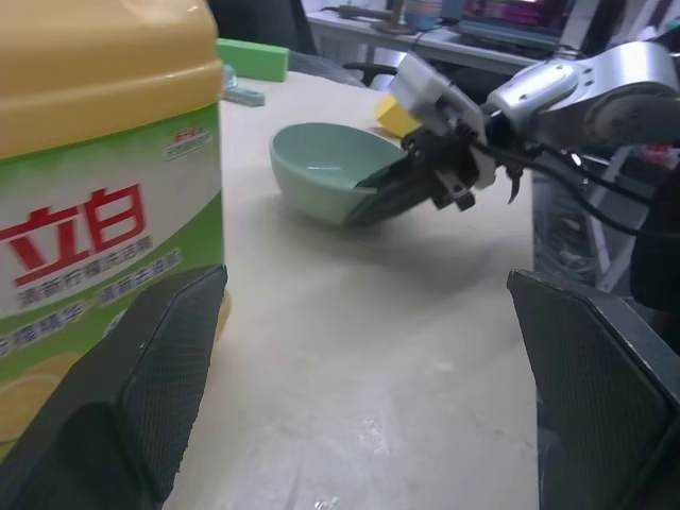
What depth does the camera see the jug at (95, 160) at? I need it in millimeters. A rough figure will do. Leave out the unit. 120
Need to know how much deeper the spot at (511, 485) is than the spot at (49, 356). I need it in millimeters. A rough figure will do. Leave out the unit. 62
In terms of depth, which comes first from the camera: the spot at (537, 424) or the spot at (148, 162)? spot at (148, 162)
Looking at this photo, is the spot at (324, 478) or the spot at (269, 89) farther from where the picture was taken? spot at (269, 89)
What distance is the spot at (20, 325) from the camera at? I need it in millimeters. A rough figure will do. Leave out the unit. 126
